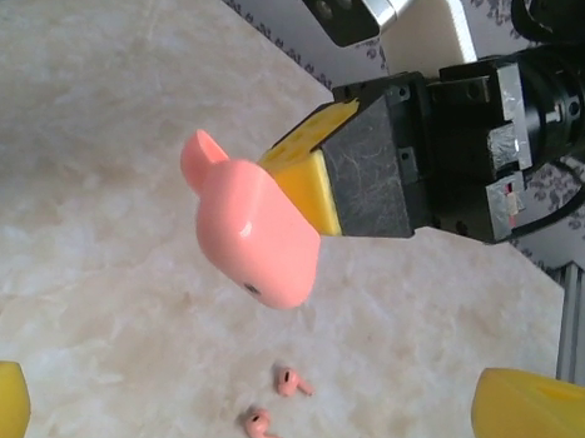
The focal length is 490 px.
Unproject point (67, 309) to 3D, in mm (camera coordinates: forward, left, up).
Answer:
(341, 162, -65)

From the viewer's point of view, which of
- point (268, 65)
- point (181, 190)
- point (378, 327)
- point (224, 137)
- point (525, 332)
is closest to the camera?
point (181, 190)

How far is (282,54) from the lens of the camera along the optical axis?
2.155ft

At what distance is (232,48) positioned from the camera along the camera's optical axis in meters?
0.611

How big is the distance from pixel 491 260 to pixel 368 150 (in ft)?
1.622

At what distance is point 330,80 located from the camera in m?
0.733

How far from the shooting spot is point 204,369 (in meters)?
0.370

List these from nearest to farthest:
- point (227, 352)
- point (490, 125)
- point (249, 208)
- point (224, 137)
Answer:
1. point (249, 208)
2. point (490, 125)
3. point (227, 352)
4. point (224, 137)

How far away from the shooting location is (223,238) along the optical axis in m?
0.143

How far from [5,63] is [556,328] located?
0.670 m

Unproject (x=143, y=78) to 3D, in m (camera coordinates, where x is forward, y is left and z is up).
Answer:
(0.504, 0.157, 0.148)

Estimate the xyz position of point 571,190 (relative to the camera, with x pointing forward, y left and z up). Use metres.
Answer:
(0.667, -0.360, 0.037)

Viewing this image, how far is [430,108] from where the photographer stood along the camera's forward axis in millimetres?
206

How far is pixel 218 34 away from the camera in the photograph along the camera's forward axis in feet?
2.010

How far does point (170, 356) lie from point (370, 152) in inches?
9.62

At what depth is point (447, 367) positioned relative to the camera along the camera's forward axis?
496 mm

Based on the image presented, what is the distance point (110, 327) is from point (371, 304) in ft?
0.827

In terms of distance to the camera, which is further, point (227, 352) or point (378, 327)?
point (378, 327)

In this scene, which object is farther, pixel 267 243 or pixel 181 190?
pixel 181 190

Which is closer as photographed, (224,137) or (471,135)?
(471,135)

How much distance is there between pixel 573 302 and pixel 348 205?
596mm

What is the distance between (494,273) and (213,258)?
0.544m

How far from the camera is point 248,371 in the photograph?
388mm
